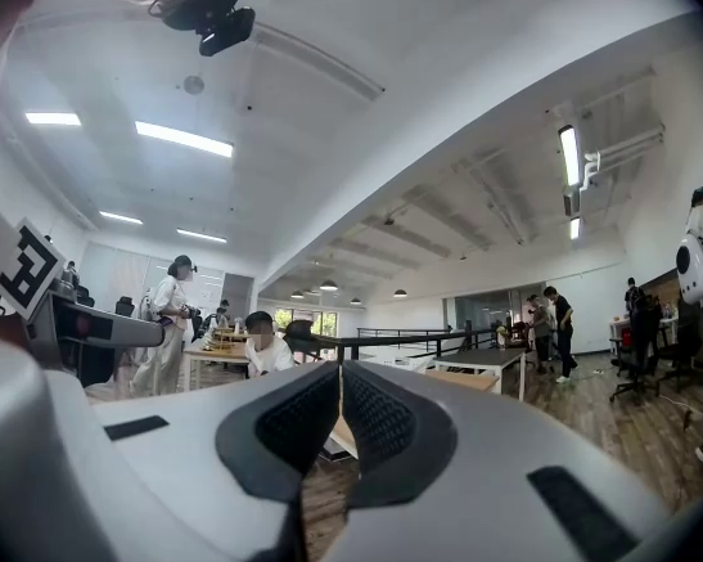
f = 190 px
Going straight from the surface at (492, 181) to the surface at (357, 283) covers 5.92 m.
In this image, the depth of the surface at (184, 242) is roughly 4.37 m.
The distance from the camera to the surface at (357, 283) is 7.93 m.
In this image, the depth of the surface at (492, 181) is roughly 2.81 m.
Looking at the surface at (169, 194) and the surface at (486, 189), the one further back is the surface at (169, 194).
